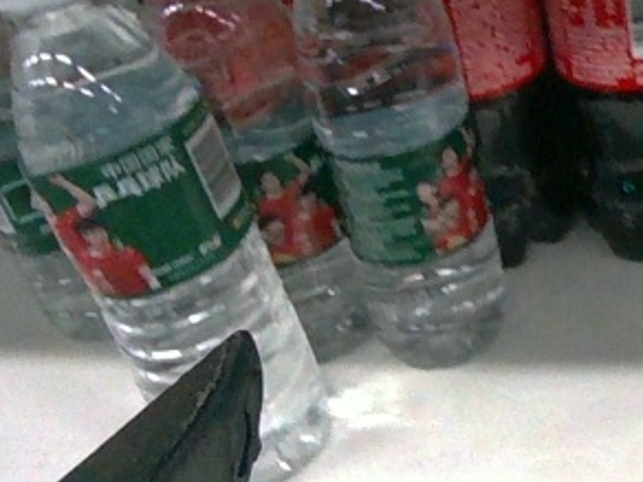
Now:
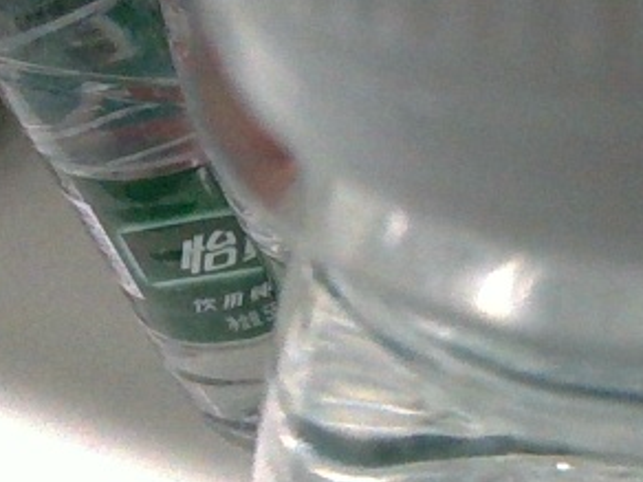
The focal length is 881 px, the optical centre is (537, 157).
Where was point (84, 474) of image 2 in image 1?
out of view
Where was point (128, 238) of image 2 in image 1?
[7, 196]
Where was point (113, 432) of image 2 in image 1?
[6, 354]
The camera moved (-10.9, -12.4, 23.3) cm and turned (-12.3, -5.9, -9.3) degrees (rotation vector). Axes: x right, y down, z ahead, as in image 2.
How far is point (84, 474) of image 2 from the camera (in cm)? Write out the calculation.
In image 1: out of view, so can't triangulate
Depth by eye ≈ 25.4 cm
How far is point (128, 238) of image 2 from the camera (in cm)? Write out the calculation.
In image 1: (7, 196)
Lens distortion: small
Without the rotation = (7, 196) rotated by (12.3, 5.9, 9.3) degrees = (129, -68)
Parallax in y = -68 - 238 = -306 px
Pixels from centre = -68 - 157 = -225 px
Depth = (focal length * move down - pixels from centre * move ahead) / parallax = (881 * (-12.4) - (-225) * 23.3) / (-306) = (-10924.4 - (-5242.5)) / (-306) = -5681.9 / (-306) = 18.6 cm
